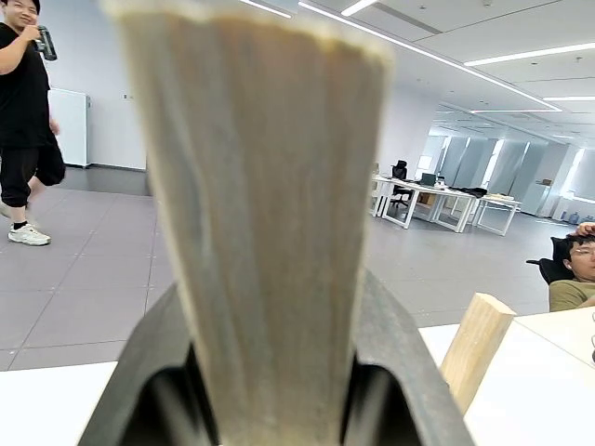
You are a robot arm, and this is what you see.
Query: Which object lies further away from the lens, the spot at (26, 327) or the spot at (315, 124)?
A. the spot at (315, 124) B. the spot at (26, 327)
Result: B. the spot at (26, 327)
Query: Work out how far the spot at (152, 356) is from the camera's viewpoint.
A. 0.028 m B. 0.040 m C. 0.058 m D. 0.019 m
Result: C. 0.058 m
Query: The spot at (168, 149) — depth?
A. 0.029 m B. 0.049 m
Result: B. 0.049 m
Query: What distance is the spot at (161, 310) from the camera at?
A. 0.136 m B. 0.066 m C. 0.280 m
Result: B. 0.066 m
